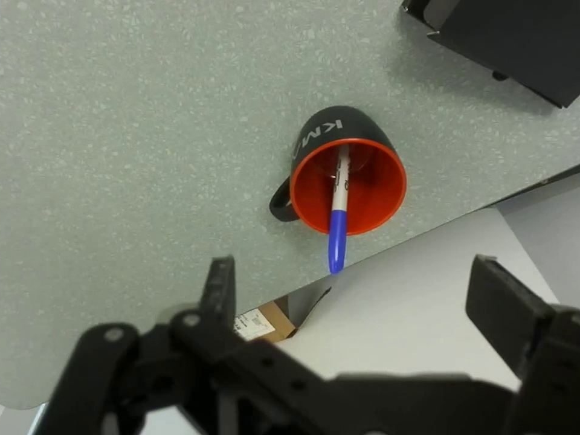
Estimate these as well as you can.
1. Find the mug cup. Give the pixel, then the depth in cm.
(383,190), 37 centimeters
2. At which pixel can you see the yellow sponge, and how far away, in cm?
I can't see the yellow sponge here.
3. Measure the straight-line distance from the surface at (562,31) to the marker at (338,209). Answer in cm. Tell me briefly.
The surface at (562,31) and the marker at (338,209) are 20 centimeters apart.
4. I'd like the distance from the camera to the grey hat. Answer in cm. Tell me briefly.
I don't see a grey hat.
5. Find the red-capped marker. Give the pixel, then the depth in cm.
I can't see the red-capped marker here.
